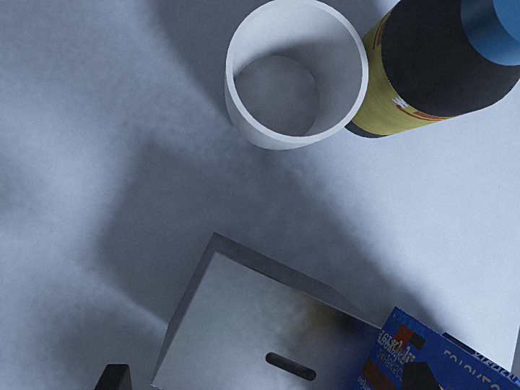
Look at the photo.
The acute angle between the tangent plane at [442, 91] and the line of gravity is 27 degrees.
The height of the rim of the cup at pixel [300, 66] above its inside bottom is 54 millimetres.
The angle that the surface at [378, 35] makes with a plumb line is 0 degrees.
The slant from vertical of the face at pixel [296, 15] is 1 degree.
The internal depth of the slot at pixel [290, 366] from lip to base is 6 millimetres.
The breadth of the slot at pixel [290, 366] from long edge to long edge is 4 millimetres.
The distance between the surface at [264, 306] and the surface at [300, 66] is 122 millimetres.
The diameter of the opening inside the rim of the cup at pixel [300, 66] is 49 millimetres.
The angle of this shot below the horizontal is 83 degrees.
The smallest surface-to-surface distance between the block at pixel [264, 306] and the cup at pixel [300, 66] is 46 millimetres.
